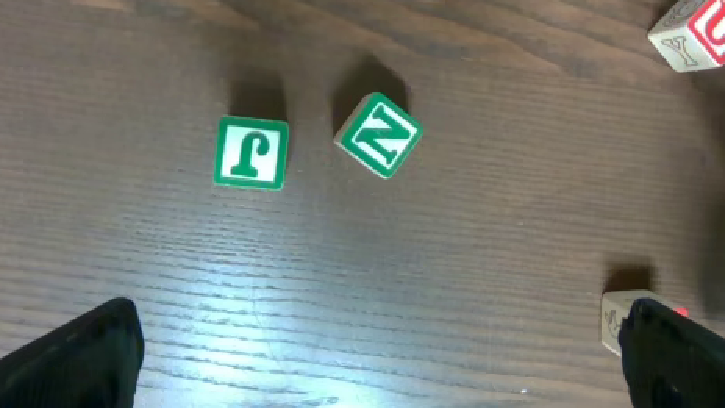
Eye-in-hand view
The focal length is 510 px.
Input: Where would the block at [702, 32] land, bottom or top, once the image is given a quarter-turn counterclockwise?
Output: top
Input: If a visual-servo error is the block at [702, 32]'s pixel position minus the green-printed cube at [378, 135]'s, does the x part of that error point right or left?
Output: right
